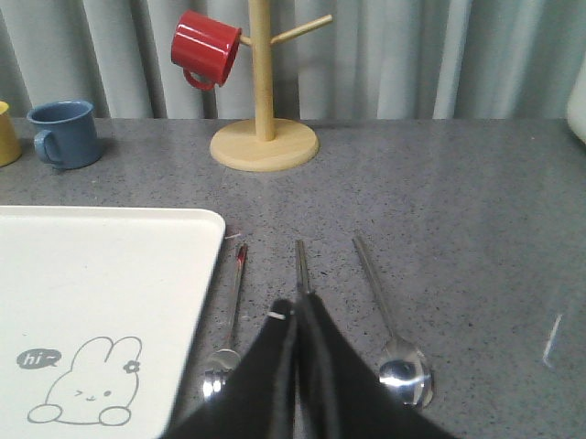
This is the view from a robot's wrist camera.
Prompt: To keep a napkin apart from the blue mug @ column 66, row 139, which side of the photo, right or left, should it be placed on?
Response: right

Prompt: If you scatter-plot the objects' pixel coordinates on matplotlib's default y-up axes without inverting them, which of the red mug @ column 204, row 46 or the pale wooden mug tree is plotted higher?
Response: the pale wooden mug tree

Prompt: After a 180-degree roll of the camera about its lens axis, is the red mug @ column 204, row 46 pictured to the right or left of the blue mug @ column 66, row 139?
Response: left

